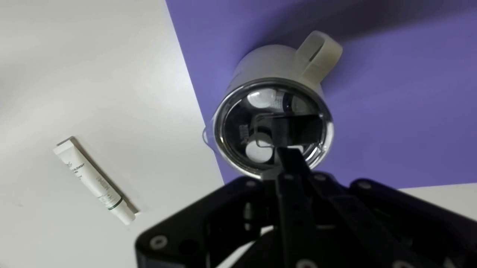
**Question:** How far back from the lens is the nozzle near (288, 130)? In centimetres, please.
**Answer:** 19.7cm

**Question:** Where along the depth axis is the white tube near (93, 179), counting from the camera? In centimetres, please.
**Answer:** 36.4cm

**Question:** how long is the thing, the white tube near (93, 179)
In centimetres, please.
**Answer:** 14.2cm

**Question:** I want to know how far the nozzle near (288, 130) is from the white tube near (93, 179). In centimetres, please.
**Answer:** 29.0cm

